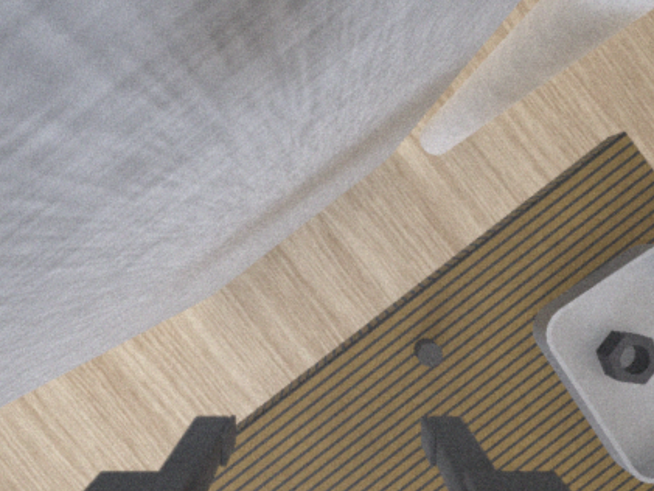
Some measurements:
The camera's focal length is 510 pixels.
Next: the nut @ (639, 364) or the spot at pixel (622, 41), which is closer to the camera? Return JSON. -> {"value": "nut @ (639, 364)"}
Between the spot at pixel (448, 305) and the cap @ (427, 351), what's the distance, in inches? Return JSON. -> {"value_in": 1.8}
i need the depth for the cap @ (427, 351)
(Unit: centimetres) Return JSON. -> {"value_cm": 41.0}
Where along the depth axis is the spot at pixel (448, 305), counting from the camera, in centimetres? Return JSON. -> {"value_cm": 43.1}
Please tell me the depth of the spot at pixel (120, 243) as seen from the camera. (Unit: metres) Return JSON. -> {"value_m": 0.250}
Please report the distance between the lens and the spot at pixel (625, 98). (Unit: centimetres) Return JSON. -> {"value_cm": 136.6}
